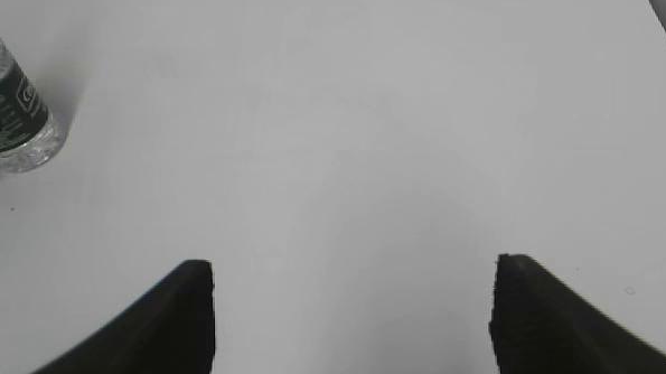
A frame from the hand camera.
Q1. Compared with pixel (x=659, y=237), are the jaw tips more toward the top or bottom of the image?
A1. bottom

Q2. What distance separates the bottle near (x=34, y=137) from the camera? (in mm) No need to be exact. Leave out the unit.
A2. 395

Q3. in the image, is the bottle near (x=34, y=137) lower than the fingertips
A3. no

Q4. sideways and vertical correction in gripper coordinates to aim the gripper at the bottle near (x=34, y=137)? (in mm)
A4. 224 to the left and 60 down

